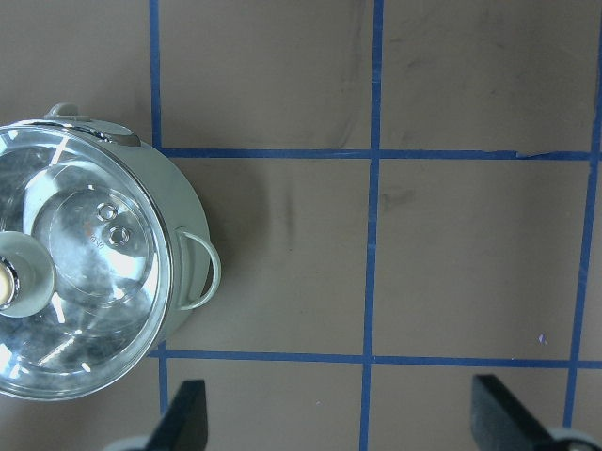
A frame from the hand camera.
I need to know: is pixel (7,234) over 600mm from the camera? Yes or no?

No.

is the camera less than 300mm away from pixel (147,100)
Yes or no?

No.

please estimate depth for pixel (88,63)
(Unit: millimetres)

Approx. 478mm.

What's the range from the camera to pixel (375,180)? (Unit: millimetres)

Approx. 483mm.

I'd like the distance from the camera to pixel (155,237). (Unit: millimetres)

Approx. 364mm.

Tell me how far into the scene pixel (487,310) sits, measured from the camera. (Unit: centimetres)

Approx. 50cm.

